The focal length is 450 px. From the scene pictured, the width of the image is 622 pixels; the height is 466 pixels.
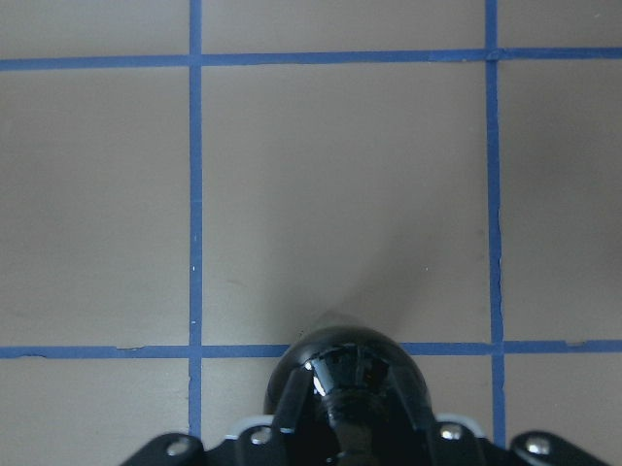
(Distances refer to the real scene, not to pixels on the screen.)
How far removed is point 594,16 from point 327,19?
8.74 inches

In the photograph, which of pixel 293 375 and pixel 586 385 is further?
pixel 586 385

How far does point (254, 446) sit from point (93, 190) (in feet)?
1.06

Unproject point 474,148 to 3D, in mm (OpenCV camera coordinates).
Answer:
(130, -69, 367)

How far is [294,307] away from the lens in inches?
14.33

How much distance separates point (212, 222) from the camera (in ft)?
1.21

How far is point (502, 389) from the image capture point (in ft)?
1.18

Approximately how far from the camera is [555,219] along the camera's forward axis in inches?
14.32

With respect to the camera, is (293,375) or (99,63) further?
(99,63)

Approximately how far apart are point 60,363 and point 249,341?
0.15 m

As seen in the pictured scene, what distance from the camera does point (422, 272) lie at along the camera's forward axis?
36.3 centimetres

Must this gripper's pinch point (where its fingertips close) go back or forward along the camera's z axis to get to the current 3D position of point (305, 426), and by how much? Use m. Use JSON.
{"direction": "back", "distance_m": 0.028}

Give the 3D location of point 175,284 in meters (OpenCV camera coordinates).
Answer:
(-0.114, 0.043, 0.366)

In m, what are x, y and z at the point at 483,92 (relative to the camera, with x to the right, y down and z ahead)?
(0.138, -0.115, 0.369)

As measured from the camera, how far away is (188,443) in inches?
4.22

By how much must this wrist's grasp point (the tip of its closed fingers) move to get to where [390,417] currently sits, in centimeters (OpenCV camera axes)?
(1.3, 0.2, -1.3)

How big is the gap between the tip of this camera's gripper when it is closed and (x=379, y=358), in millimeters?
27

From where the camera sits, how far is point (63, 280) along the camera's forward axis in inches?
14.50

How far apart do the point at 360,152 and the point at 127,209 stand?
0.20 meters

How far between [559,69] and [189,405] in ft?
1.34

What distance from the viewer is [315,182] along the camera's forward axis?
1.208 ft

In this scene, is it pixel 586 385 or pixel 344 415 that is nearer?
pixel 344 415

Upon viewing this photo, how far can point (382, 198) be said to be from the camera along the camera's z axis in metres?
0.37

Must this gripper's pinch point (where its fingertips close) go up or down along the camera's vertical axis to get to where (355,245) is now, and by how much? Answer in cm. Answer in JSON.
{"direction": "up", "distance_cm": 4.8}

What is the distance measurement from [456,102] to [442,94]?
0.01 metres
